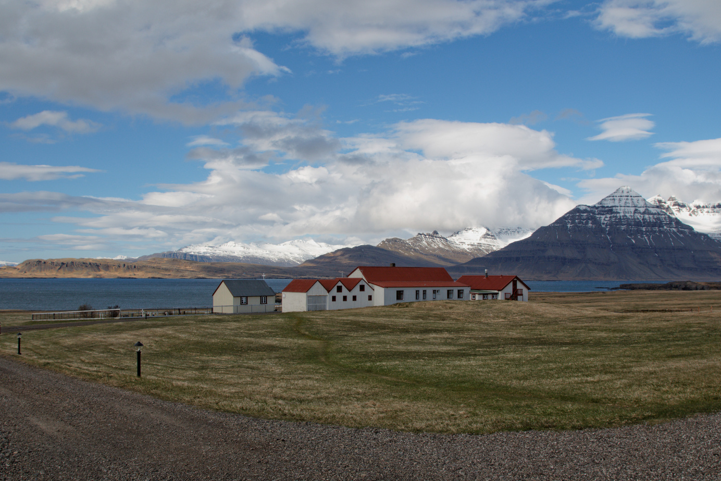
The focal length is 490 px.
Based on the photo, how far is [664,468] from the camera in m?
10.3

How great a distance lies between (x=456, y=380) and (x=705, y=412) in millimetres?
9766

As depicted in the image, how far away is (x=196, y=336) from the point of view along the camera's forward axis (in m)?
41.8

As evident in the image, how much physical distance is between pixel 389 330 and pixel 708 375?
30.9 metres

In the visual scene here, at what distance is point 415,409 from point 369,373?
8.70 m

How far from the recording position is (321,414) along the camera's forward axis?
1539cm

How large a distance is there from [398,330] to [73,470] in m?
39.5

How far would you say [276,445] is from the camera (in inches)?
486

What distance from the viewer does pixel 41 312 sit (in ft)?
231

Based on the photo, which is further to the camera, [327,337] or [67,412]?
[327,337]

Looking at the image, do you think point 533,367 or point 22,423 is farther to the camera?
point 533,367

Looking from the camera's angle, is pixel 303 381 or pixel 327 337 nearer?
pixel 303 381

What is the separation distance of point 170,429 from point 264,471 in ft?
15.0

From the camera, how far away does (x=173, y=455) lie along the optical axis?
1165 cm

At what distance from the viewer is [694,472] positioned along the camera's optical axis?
9.98 m

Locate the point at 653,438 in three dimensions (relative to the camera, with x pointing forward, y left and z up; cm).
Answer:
(1234, -761, -516)

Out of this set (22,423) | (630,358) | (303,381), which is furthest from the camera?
(630,358)

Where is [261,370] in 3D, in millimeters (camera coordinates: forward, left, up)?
(25426, 5175, -6862)

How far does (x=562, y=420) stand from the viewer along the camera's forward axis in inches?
557

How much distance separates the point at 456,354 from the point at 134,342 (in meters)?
25.2

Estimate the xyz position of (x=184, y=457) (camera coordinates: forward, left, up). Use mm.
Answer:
(11504, 4171, -5157)

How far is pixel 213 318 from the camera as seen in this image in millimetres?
60054

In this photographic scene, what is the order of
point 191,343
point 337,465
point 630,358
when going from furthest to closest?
point 191,343 > point 630,358 > point 337,465
